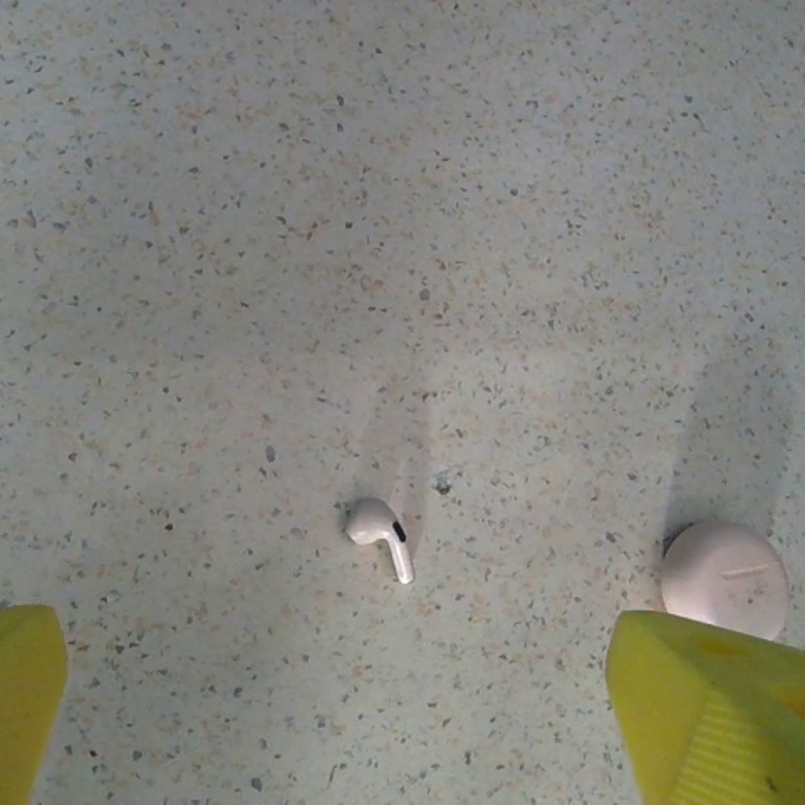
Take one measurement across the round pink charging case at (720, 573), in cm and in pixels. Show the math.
Real size: about 4.8 cm
Endpoints: (663, 559), (788, 591)
Size in pixels = sqrt((788 - 663)^2 + (591 - 559)^2) = 129 px
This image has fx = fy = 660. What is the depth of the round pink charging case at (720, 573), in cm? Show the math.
Distance = focal length * real size / size in pixels = 660 * 4.8 / 129 = 24.6 cm
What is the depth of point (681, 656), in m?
0.076
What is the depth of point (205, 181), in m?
0.238
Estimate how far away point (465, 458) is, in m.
0.243
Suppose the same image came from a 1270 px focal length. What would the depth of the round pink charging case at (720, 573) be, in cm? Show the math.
Distance = focal length * real size / size in pixels = 1270 * 4.8 / 129 = 47.3 cm
